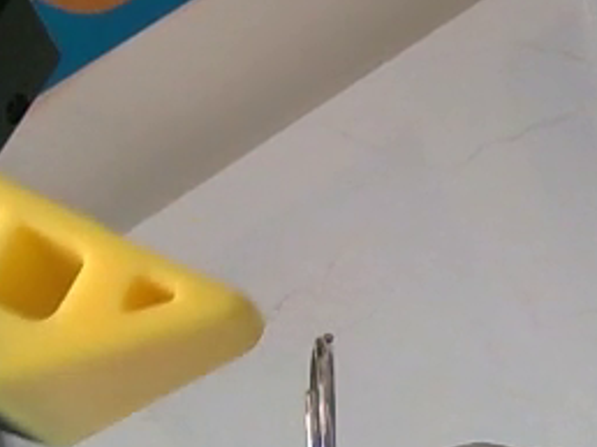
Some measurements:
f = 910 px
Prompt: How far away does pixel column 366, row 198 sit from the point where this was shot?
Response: Pixel column 366, row 198 sits about 714 millimetres away.

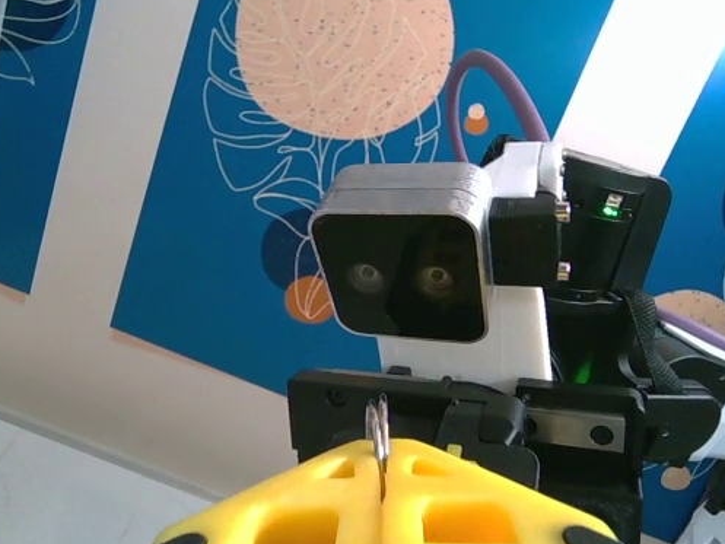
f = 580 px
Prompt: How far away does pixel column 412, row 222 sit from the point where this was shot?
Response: Pixel column 412, row 222 sits about 135 millimetres away.

